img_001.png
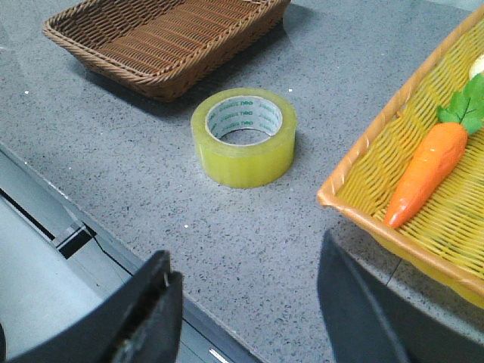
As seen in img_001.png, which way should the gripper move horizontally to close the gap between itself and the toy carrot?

right

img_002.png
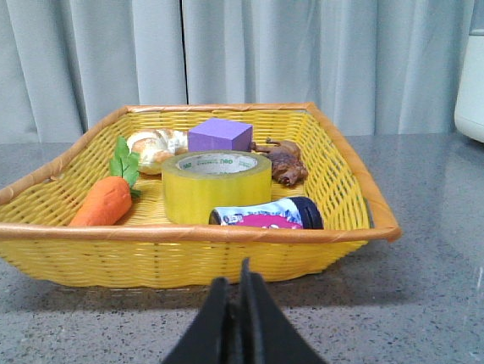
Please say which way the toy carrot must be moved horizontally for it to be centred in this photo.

right

